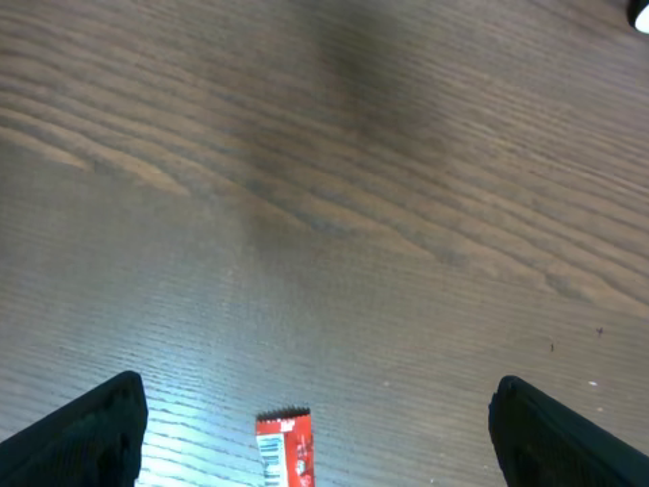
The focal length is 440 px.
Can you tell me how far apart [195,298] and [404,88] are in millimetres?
193

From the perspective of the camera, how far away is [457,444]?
0.932 ft

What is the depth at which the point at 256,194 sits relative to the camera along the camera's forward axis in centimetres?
27.4

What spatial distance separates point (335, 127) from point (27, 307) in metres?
0.21

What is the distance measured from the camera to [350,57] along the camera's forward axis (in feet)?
0.96

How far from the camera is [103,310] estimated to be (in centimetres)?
25.4

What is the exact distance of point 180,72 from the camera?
0.891ft

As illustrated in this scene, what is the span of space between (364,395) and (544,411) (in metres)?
0.21

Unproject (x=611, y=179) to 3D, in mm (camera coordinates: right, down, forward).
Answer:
(206, -46, 318)

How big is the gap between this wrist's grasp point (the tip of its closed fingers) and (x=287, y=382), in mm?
182

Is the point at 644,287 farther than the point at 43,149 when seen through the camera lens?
Yes

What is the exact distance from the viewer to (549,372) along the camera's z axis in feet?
0.98

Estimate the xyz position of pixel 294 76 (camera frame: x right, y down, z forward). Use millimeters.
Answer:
(-20, -108, 284)

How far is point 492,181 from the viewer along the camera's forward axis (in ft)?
0.99

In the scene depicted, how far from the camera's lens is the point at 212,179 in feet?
0.89

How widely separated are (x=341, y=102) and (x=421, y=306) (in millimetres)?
143

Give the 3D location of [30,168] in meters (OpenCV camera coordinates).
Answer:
(-0.174, -0.044, 0.253)

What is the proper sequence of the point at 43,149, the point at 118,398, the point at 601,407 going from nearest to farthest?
the point at 118,398 → the point at 43,149 → the point at 601,407

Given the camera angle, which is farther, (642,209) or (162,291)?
(642,209)

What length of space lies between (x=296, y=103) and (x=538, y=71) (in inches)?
6.94

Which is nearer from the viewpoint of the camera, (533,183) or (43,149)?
(43,149)

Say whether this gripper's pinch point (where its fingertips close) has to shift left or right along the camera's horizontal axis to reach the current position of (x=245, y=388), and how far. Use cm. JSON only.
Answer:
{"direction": "left", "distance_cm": 4.5}

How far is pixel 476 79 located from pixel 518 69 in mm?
33

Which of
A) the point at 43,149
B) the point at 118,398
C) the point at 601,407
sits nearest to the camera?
the point at 118,398

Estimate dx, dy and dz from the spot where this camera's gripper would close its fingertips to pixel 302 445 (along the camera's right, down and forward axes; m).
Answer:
(-0.010, 0.089, 0.170)

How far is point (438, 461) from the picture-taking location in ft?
0.92

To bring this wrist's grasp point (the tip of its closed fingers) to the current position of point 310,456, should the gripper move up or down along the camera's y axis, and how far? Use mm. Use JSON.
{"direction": "down", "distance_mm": 96}
